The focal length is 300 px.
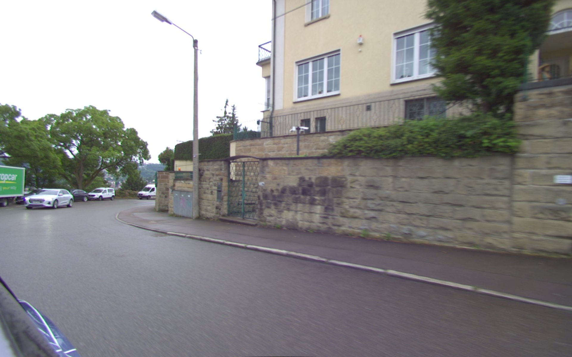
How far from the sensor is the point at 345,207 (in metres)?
8.42

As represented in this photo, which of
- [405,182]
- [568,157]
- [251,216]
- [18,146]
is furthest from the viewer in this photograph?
[18,146]

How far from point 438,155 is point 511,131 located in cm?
141

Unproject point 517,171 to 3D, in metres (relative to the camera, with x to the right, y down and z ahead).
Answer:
(4.76, -0.12, 5.98)

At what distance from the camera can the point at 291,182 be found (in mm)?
9805

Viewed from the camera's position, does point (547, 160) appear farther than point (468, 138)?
No

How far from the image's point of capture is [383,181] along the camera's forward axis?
25.5 ft

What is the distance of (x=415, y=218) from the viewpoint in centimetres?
722

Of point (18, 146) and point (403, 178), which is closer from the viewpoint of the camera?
point (403, 178)

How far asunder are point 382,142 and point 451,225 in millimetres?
2478

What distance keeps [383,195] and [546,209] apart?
3.18 meters

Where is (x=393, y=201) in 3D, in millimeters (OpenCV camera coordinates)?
(2838, 600, 7559)

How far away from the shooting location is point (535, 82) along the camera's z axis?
576 centimetres

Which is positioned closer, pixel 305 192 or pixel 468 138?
pixel 468 138

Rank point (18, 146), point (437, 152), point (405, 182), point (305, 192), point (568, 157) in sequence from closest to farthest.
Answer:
point (568, 157), point (437, 152), point (405, 182), point (305, 192), point (18, 146)

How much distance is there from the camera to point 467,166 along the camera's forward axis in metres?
6.55

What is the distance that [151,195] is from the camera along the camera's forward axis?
51.8 meters

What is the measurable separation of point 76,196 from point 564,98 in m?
33.5

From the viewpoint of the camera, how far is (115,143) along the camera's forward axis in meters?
53.1

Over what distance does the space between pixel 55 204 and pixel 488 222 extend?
29.2 meters

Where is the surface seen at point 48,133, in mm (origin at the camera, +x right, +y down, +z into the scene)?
(-29988, -5518, 38178)

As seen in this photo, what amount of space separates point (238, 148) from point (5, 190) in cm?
2244

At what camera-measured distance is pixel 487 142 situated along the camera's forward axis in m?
6.24
